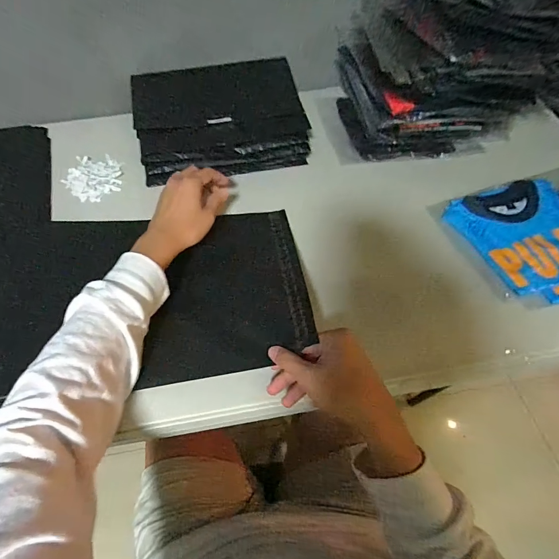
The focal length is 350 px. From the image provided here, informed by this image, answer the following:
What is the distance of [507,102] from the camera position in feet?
2.200

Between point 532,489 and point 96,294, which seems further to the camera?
point 532,489

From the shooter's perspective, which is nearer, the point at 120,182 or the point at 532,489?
the point at 120,182

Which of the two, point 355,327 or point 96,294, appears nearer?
point 96,294

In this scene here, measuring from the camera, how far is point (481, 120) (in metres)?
0.676

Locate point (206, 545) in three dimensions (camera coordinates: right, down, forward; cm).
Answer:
(-10.4, 37.5, 45.1)

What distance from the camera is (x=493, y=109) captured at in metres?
0.679

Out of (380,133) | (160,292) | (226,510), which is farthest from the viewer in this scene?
(380,133)

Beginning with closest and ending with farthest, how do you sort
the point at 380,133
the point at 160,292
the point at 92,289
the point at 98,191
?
the point at 92,289 → the point at 160,292 → the point at 98,191 → the point at 380,133

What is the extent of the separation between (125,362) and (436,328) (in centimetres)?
44.8

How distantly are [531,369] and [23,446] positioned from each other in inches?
53.36

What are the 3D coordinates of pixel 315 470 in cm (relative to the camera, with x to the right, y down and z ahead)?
(5.7, 32.6, 58.4)

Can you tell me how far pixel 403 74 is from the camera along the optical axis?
22.40 inches

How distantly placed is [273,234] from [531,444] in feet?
3.895

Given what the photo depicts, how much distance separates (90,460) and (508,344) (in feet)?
1.755

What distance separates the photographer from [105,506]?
2.058 feet

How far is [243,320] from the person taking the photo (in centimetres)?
42.2

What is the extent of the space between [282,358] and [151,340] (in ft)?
0.518

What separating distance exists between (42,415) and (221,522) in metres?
0.350

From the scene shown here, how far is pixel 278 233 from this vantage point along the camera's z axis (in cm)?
54.4

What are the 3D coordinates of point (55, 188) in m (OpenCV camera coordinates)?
(-0.380, -0.154, 0.558)

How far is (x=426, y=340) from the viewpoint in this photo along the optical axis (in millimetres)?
570

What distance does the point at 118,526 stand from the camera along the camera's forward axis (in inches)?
24.46
